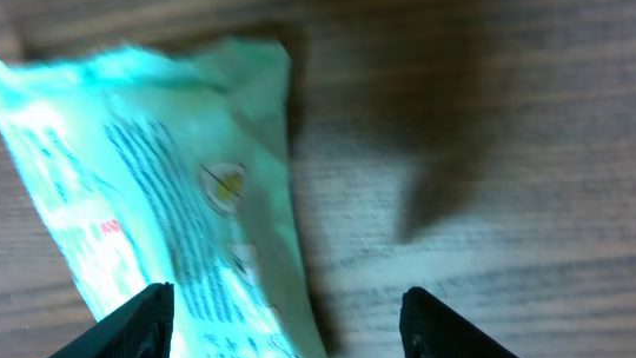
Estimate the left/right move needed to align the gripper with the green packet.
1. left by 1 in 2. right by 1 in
1.
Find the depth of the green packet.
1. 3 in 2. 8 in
1.
